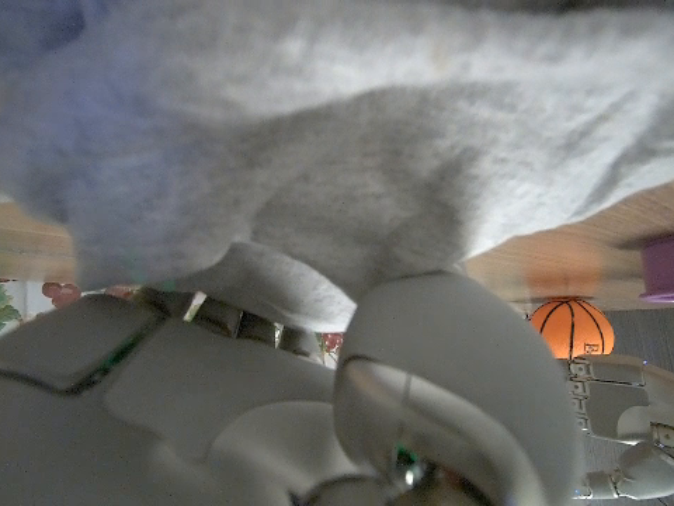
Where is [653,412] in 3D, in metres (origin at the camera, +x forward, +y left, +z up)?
(0.388, -0.353, -0.167)

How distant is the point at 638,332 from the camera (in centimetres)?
170.1

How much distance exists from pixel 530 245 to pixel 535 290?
28.9 cm

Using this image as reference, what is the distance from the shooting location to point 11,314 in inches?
18.25

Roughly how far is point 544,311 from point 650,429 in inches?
8.61

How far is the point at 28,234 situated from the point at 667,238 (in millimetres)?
514

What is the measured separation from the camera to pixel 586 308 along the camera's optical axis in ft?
1.867

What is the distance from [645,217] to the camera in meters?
0.228

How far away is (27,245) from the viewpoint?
0.281m

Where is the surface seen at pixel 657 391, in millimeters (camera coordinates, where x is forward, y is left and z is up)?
(390, -358, -145)

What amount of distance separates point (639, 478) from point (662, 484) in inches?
0.64

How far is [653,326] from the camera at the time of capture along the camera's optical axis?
1.683 metres

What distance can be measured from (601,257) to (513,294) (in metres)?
0.270

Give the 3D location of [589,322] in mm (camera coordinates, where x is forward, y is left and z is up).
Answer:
(553, -406, -106)

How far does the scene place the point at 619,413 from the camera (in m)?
0.404

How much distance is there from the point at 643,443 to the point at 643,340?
5.711ft

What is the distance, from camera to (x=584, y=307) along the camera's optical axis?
57.1 centimetres

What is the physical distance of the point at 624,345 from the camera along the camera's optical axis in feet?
5.598
